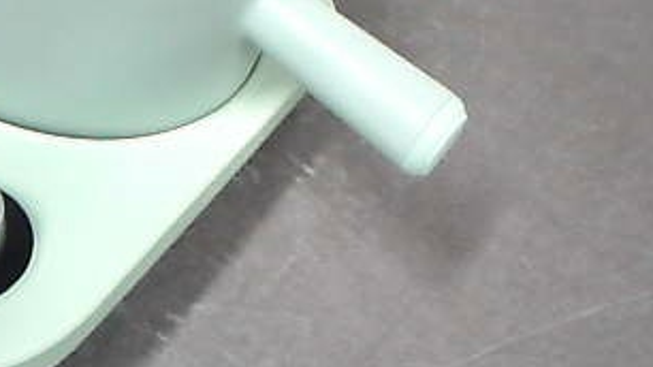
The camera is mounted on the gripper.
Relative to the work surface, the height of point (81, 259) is 2 in.
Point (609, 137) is 0 in above the work surface.
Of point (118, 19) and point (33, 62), point (118, 19) is higher.
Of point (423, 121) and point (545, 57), point (545, 57) is lower.
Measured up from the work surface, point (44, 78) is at 3 in.
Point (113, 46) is 4 in above the work surface.
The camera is 13 in above the work surface.
